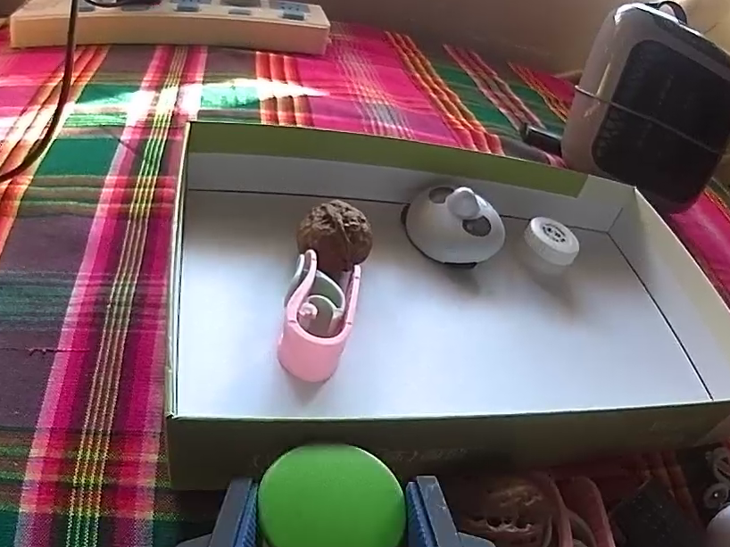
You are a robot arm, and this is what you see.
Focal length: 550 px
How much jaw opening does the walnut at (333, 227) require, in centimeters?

2.8 cm

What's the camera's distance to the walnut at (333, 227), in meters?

0.197 m

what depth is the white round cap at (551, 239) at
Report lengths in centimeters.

23.6 cm

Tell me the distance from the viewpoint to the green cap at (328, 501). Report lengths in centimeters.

11.4 cm

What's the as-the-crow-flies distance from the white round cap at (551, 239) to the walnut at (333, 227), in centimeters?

10.8 cm

